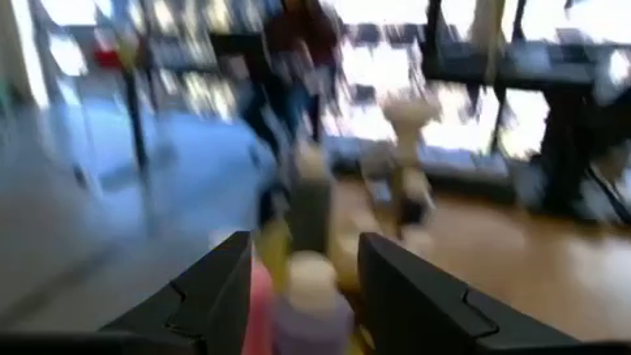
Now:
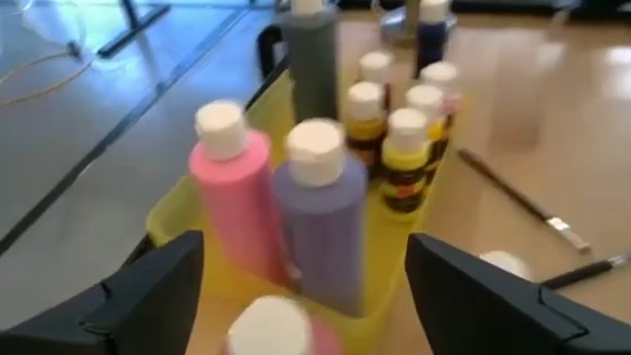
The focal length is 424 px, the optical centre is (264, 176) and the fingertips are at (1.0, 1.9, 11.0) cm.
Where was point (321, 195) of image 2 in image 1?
[311, 323]
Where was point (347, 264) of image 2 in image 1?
out of view
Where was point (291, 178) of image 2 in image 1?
[287, 302]
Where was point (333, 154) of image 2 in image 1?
[326, 284]
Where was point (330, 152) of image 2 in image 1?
[324, 281]
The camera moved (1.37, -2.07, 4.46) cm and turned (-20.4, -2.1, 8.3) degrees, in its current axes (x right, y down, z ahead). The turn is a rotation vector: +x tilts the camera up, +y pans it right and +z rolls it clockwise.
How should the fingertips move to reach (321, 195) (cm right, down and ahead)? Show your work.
In image 1: (311, 323)
Lens distortion: small
With the camera's turn undone = (311, 323) rotated by (20.4, 2.1, -8.3) degrees = (333, 158)
Disparity in y = 158 - 195 = -37 px
Pixels from centre = 158 - 176 = -18 px
Depth = (focal length × move down - pixels from centre × move ahead) / disparity = (424 × (-2.07) - (-18) × 4.46) / (-37) = (-877.68 - (-80.28)) / (-37) = -797.4 / (-37) = 21.6 cm
Right of the camera = (x - centre x) × depth / focal length = (321 - 264) × 21.6 / 424 = 2.9 cm
Down from the camera = (y - centre y) × depth / focal length = (195 - 176) × 21.6 / 424 = 1.0 cm
From the fingertips = (right, down, depth) - fingertips = (2.9, 1.0, 21.6) - (1.0, 1.9, 11.0) = (1.9, -0.9, 10.6) cm
Would closing now pinch that exact spot? no
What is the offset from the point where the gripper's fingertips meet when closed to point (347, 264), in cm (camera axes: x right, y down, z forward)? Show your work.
In image 1: out of view, so can't triangulate
Estimated depth ≈ 24.4 cm
Right of the camera = (x - centre x) × depth / focal length = (347 - 264) × 24.4 / 424 = 4.8 cm
Down from the camera = (y - centre y) × depth / focal length = (264 - 176) × 24.4 / 424 = 5.1 cm
From the fingertips = (right, down, depth) - fingertips = (4.8, 5.1, 24.4) - (1.0, 1.9, 11.0) = (3.8, 3.2, 13.4) cm
Would closing now pinch that exact spot? no
